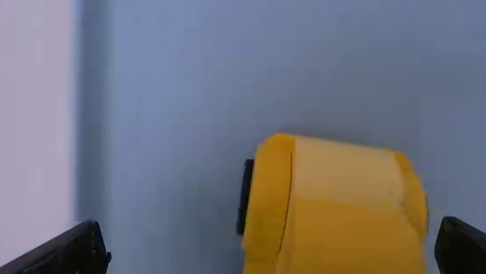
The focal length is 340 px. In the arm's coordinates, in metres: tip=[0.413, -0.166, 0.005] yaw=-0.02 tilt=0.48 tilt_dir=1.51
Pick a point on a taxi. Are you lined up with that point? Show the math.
Taxi: at (350, 241)
Where the gripper would land: (270, 239)
Gap right in the image: about 0.019 m
Gap up in the image: about 0.003 m
Image right, in the arm's axes = (cos(yaw), sin(yaw)) = (cos(-0.02), sin(-0.02)) = (1.000, -0.020)
Image up, in the arm's axes = (-sin(yaw), cos(yaw)) = (0.020, 1.000)
Move = gap right * image right + gap up * image up = 0.019 * (1.000, -0.020) + 0.003 * (0.020, 1.000) = (0.019, 0.003) m
Goal = tip + move = (0.413, -0.166) + (0.019, 0.003) = (0.432, -0.163) m
Length of the move = sqrt(0.019^2 + 0.003^2) = 0.019 m
Lined up (within 0.02 m)? 0.019 < 0.02, so yes
